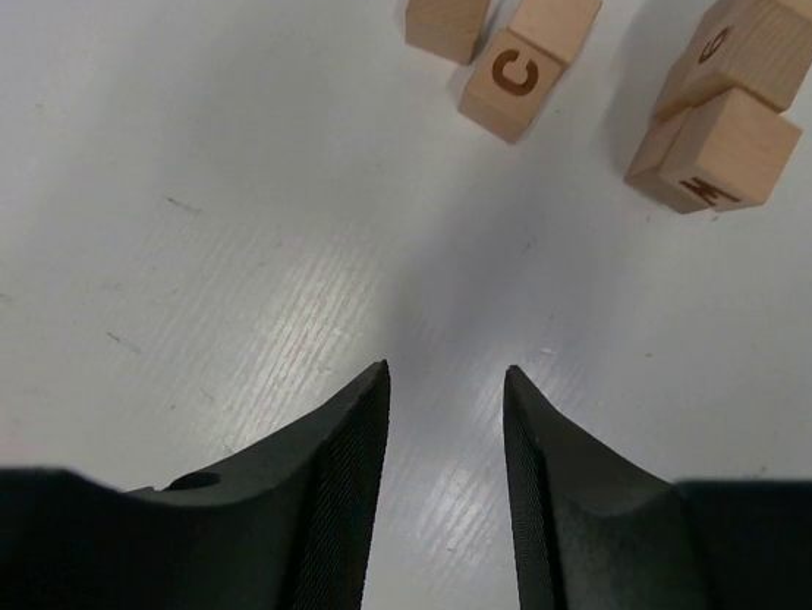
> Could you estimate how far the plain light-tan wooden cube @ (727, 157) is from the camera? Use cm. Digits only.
19.3
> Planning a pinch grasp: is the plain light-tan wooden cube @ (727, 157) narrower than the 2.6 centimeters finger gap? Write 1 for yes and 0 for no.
0
